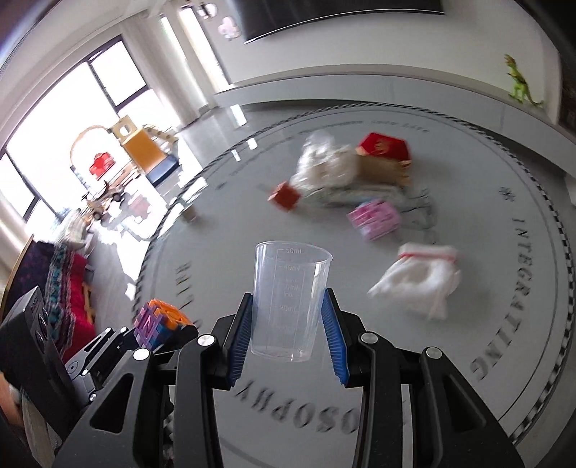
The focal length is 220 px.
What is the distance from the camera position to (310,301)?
0.350ft

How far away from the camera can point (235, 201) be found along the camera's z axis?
0.377 m

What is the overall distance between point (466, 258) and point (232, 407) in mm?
302

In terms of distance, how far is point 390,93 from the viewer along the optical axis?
0.921 m

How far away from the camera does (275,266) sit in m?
0.109

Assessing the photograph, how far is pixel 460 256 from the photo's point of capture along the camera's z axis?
0.196 metres

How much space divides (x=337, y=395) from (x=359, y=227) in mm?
178

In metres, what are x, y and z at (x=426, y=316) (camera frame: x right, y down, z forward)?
(0.134, 0.071, 0.177)

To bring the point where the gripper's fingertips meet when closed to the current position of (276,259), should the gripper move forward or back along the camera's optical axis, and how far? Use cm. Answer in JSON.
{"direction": "back", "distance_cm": 2.0}

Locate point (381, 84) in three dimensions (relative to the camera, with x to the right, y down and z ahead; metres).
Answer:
(0.512, -0.884, 0.913)

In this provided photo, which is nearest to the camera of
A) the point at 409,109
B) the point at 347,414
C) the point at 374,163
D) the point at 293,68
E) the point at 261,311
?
the point at 261,311

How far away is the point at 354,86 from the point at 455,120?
95.4cm

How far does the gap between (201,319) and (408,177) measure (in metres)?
0.348

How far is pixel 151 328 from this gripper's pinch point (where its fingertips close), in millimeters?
108

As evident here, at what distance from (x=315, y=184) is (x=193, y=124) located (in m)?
3.443

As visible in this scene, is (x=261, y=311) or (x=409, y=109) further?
(x=409, y=109)

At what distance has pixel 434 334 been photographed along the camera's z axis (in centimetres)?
16.4

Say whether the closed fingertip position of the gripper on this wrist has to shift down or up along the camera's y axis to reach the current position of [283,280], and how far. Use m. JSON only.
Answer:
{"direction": "up", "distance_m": 0.019}

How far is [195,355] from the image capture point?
6.5 centimetres

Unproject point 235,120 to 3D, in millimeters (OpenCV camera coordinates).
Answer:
(-581, -1342, 2094)

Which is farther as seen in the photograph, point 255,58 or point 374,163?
point 255,58

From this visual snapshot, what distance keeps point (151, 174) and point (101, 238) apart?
2.749 feet

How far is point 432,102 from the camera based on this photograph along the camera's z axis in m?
0.783

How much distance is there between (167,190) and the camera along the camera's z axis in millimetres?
1566

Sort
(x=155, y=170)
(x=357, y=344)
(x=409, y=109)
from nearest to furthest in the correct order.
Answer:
(x=357, y=344) → (x=409, y=109) → (x=155, y=170)

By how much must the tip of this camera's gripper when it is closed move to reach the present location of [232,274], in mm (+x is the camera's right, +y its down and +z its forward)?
(-74, 4, 153)

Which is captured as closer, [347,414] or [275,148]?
[347,414]
